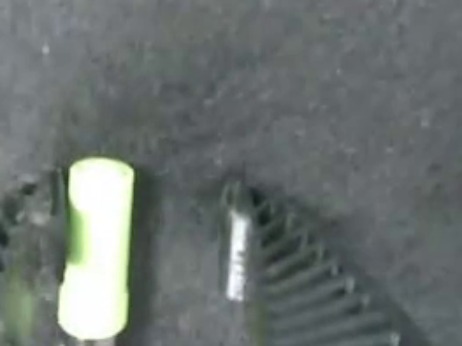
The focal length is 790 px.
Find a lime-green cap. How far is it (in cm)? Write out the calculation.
Pixel: (97, 236)
Opposite edges: (92, 340), (100, 159)
Size in pixels = √((100 − 92)² + (340 − 159)²) = 181 px
Real size ≈ 2.7 cm
Depth = focal length × real size / size in pixels = 790 × 2.7 / 181 = 11.8 cm
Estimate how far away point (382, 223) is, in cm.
11.9
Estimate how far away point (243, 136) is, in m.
0.115
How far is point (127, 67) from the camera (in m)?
0.112
